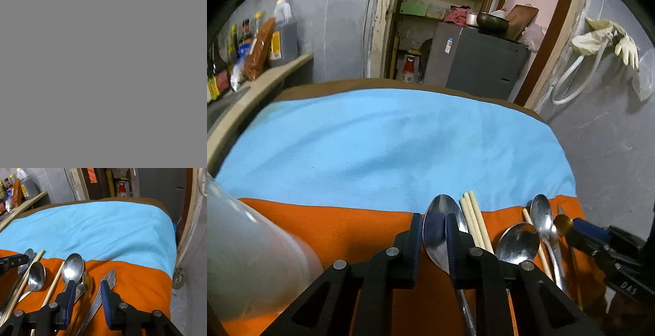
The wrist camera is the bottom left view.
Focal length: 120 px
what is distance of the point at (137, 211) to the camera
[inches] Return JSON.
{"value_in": 8.0}
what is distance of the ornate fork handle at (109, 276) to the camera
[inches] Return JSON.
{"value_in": 5.6}
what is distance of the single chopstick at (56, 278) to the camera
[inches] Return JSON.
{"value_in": 5.7}
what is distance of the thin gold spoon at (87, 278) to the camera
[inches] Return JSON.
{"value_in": 5.4}
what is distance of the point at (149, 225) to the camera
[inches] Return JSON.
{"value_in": 7.1}
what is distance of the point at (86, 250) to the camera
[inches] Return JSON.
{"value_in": 6.9}
